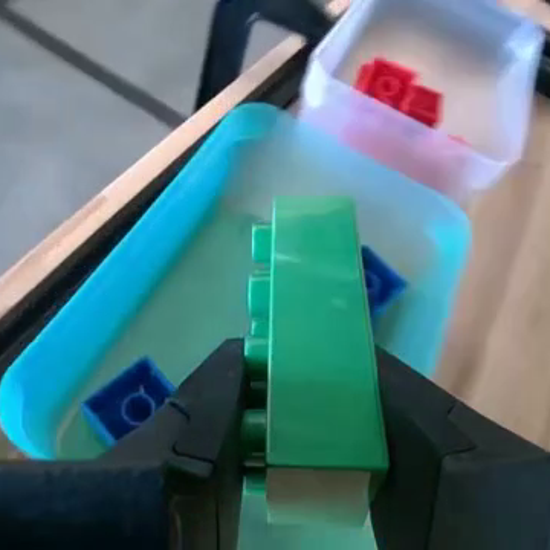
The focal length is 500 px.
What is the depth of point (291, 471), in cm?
7.6
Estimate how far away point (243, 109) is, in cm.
23.5
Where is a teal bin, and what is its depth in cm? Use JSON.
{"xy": [155, 307], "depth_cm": 24.1}
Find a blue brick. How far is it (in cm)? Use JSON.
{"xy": [124, 402], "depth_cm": 19.3}
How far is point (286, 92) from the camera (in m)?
0.344
